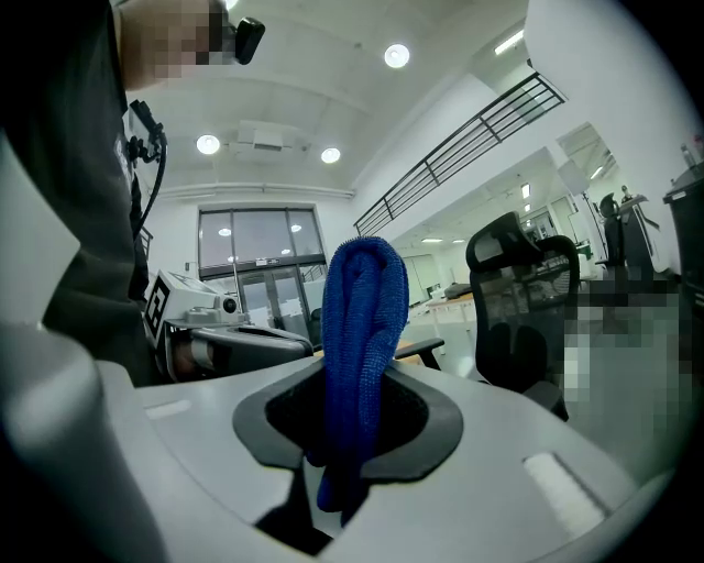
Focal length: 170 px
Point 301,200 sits 16.2 ft from the camera.
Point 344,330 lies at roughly 0.3 ft from the camera.
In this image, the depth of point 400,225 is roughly 13.5 ft.
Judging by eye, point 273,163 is 12.5 ft from the camera.
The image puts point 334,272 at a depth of 0.3 ft.
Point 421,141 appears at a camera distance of 10.4 ft.
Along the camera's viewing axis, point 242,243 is 13.5 ft out.
